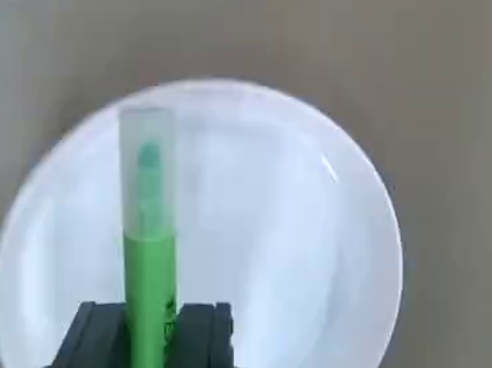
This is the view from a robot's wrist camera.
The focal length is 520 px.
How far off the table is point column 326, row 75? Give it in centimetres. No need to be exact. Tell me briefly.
Its height is 0 cm.
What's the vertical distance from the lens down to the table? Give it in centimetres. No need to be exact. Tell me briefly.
The camera is at 23 cm.
